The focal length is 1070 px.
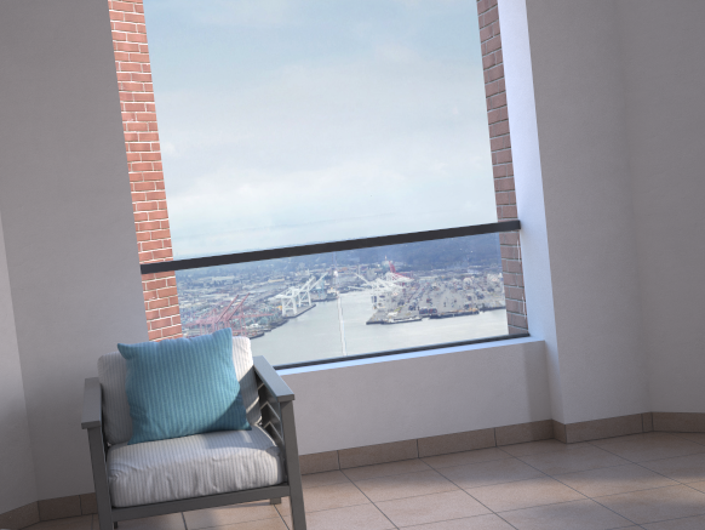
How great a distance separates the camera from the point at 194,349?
14.4 ft

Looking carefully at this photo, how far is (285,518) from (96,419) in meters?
1.02

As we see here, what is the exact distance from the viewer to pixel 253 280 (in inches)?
209

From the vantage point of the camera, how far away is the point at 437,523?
4.23 metres

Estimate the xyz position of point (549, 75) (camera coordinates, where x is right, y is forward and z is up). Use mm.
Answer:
(931, 5249, 898)

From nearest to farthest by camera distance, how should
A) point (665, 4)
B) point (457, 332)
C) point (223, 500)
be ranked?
point (223, 500) < point (665, 4) < point (457, 332)

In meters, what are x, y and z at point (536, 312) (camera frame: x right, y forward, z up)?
(0.92, 5.52, -0.24)

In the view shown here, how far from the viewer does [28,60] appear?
470cm

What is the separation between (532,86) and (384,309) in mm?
1296

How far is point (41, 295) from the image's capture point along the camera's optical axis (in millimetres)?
4745

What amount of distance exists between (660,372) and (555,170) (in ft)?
3.67

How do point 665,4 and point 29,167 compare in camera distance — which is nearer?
point 29,167

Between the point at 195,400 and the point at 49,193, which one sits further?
the point at 49,193

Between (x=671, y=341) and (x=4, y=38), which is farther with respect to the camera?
(x=671, y=341)

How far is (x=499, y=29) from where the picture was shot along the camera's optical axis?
5565mm

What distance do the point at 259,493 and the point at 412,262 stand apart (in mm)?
1822

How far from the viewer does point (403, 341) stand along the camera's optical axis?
18.0 ft

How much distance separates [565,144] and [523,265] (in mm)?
673

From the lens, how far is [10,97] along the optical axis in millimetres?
4688

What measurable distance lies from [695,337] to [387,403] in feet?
4.92

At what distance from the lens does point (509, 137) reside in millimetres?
5602

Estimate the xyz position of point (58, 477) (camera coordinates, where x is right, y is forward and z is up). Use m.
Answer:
(-1.34, 4.78, -0.97)

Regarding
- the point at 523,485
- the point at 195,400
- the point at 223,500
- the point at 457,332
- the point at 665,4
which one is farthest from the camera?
the point at 457,332
